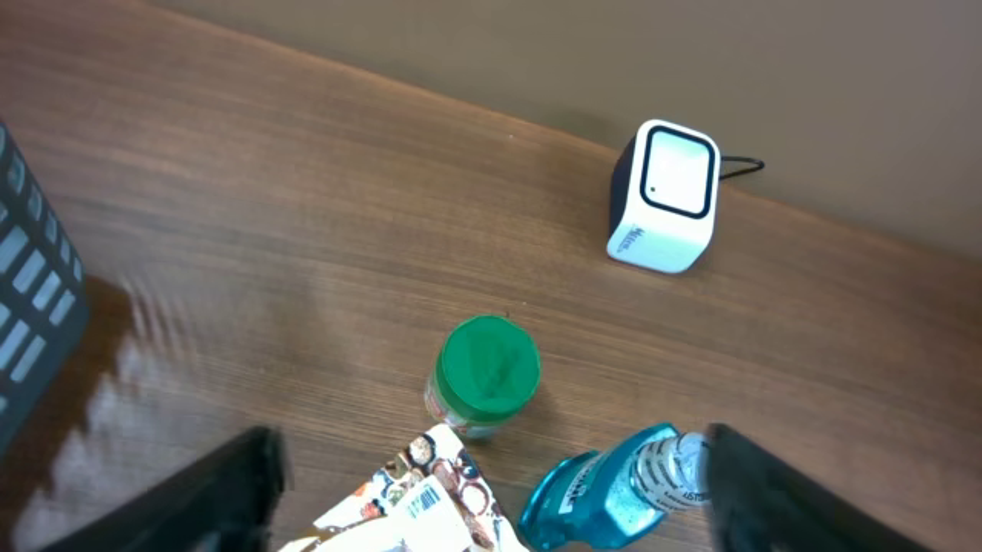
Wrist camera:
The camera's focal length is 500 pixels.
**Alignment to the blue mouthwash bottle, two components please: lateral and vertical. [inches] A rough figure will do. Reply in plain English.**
In the plane at right angles to the fingers, the tool must move to align with the blue mouthwash bottle by 2 in to the right and 5 in down.

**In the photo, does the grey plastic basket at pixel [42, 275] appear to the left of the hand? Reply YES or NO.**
YES

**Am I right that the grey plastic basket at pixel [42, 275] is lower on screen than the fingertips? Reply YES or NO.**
NO.

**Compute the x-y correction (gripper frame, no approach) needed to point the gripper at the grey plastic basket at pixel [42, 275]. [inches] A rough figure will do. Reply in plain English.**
To line the gripper up with the grey plastic basket at pixel [42, 275] in its own frame, it should move 10 in to the left and 2 in down.

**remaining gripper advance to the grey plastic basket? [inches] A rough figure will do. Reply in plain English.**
Projected onto the approach axis, the distance from the fingertips to the grey plastic basket comes to 7 in.

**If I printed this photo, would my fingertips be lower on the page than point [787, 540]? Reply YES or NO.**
NO.

